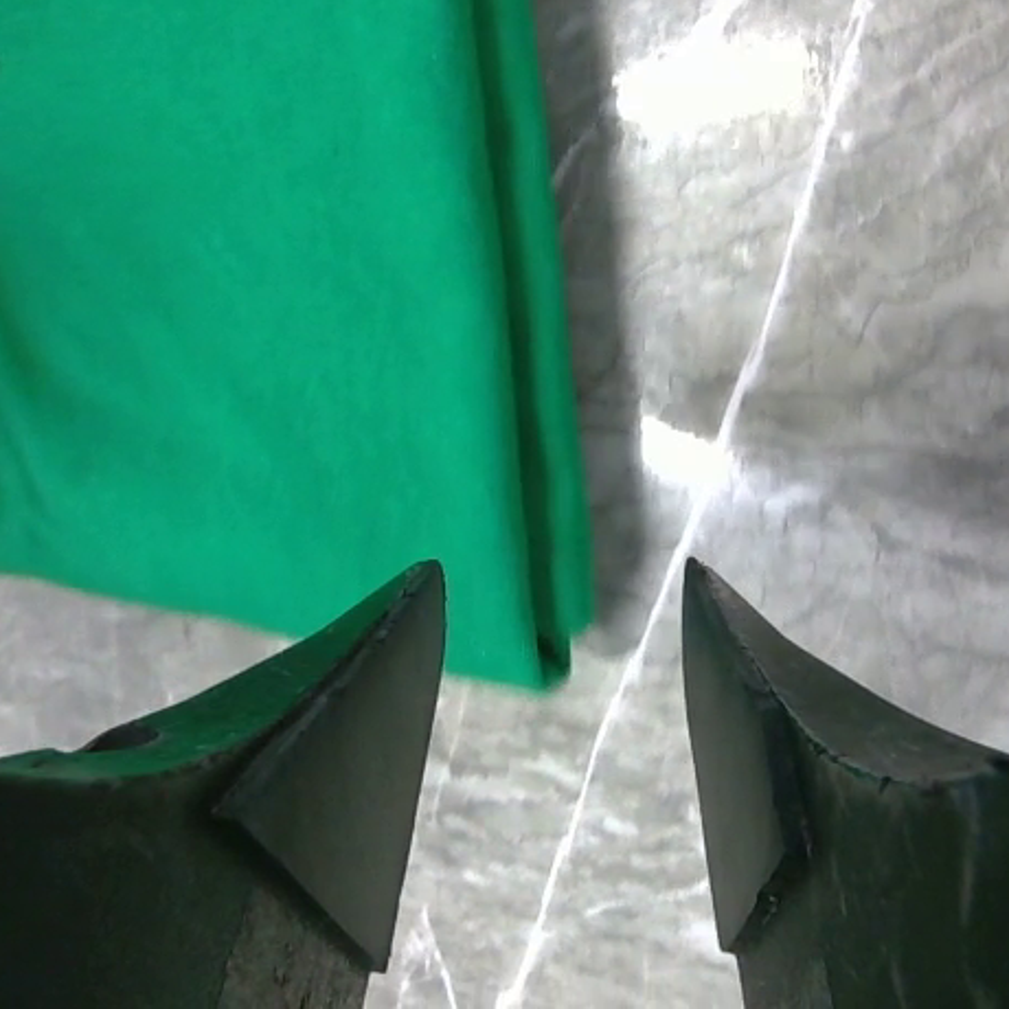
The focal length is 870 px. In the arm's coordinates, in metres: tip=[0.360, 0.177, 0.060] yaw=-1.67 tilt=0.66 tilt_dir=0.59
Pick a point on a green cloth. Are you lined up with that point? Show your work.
Green cloth: at (224, 352)
Going straight down, the gripper lands at: (661, 491)
Error right in the picture ≈ -0.101 m
Error up in the picture ≈ 0.025 m
Picture right, in the arm's axes = (cos(yaw), sin(yaw)) = (cos(-1.67), sin(-1.67)) = (-0.099, -0.995)
Picture up, in the arm's axes = (-sin(yaw), cos(yaw)) = (0.995, -0.099)
Move = error right * picture right + error up * picture up = -0.101 * (-0.099, -0.995) + 0.025 * (0.995, -0.099) = (0.035, 0.098) m
Target = tip + move = (0.360, 0.177) + (0.035, 0.098) = (0.395, 0.275) m
Distance to move = sqrt(0.035^2 + 0.098^2) = 0.104 m
Lined up (within 0.02 m)? 0.104 >= 0.02, so no
